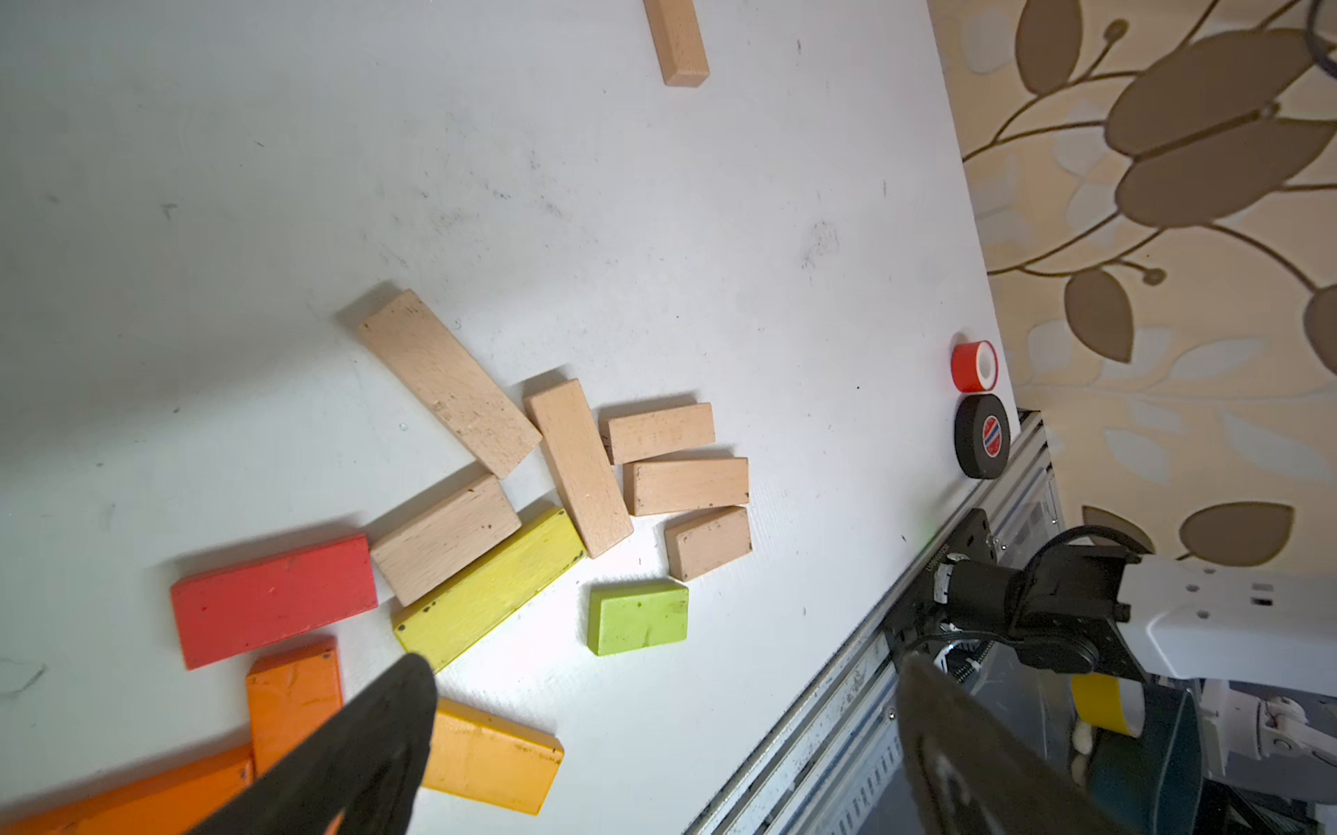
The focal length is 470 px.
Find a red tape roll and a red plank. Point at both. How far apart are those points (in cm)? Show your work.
Red tape roll: pixel (973, 365), depth ≈ 48.1 cm
Red plank: pixel (271, 599), depth ≈ 17.9 cm
Gap across the image ≈ 48.3 cm
Depth gap = 48.1 - 17.9 = 30.2 cm
Distance = √(gap across the image² + depth gap²) = √(48.3² + 30.2²) = 57.0 cm
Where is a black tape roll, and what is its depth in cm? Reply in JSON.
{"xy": [982, 438], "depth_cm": 48.7}
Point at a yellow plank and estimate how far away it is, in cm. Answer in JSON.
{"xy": [494, 584], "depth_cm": 22.6}
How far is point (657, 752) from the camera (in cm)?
28.4
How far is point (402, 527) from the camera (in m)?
0.209
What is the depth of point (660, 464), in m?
0.279
